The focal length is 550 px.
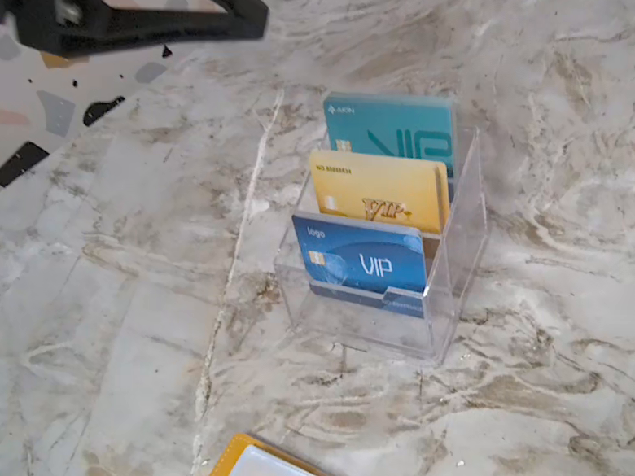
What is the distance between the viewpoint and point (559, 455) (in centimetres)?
24.2

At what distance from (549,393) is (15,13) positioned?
0.268 metres

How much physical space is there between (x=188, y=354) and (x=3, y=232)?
0.274 meters

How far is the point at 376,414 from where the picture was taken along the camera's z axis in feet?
0.986

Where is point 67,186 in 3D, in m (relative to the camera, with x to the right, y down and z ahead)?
(-0.217, -0.037, 0.577)

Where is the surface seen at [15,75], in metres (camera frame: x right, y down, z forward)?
(-0.285, -0.143, 0.656)

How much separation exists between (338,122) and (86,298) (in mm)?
245

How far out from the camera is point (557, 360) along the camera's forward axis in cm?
27.2

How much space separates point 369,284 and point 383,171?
0.203ft

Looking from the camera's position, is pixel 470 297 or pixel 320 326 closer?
pixel 470 297

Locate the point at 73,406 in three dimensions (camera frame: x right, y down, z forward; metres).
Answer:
(-0.158, 0.110, 0.404)

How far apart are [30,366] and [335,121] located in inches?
11.09

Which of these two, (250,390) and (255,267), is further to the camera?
(255,267)

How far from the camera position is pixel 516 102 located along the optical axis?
0.404 metres

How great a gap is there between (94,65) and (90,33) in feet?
1.541

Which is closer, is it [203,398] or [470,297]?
[470,297]

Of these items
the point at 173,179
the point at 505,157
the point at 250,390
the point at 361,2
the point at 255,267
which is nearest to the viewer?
the point at 250,390

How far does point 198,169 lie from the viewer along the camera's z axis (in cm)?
51.3

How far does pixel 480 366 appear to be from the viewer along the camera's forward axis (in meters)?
0.290

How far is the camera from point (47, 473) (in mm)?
378

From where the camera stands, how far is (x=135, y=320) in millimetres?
431

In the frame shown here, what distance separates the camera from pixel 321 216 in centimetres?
32.9

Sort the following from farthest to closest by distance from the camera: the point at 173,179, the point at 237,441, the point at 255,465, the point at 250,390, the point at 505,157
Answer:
the point at 173,179 > the point at 505,157 > the point at 250,390 > the point at 237,441 > the point at 255,465
